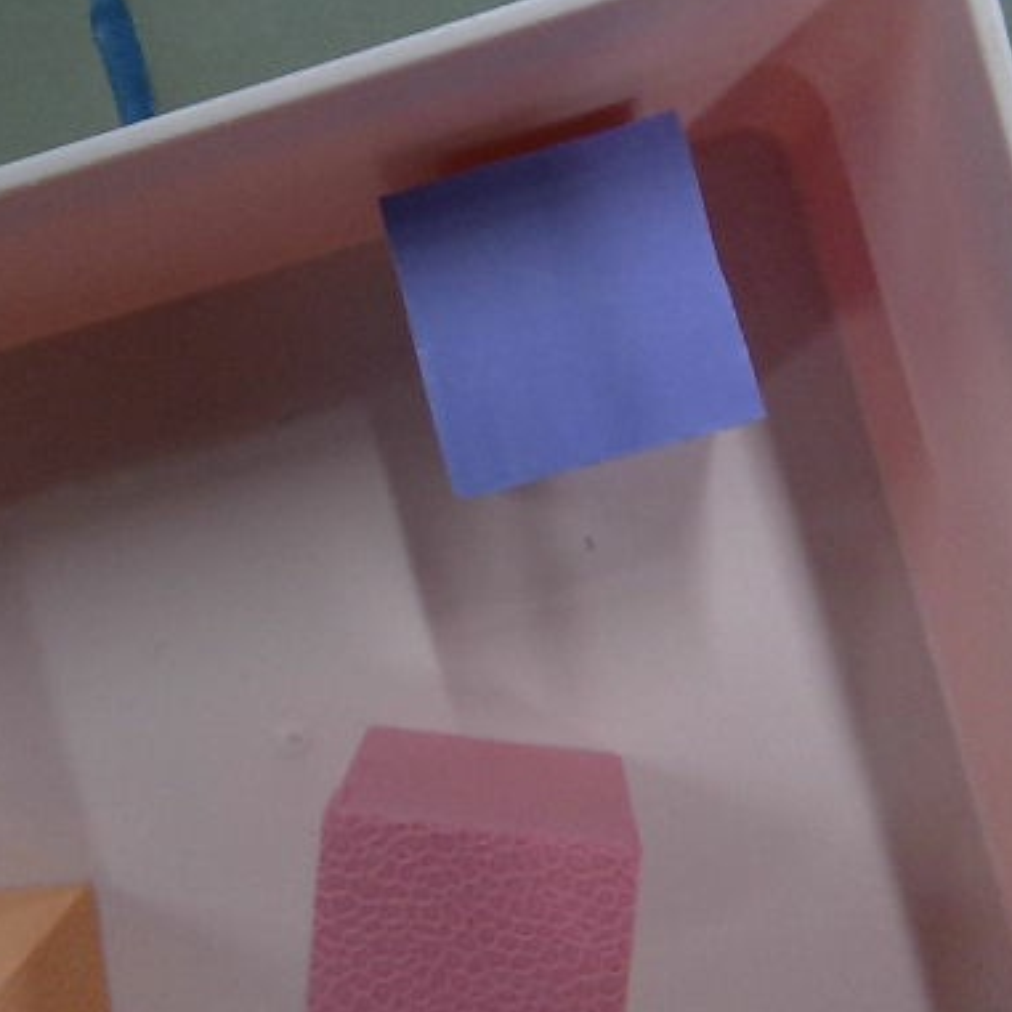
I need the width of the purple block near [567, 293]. 59 mm.
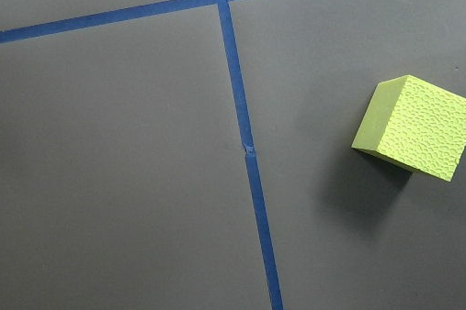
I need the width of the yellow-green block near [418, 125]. 80 mm.
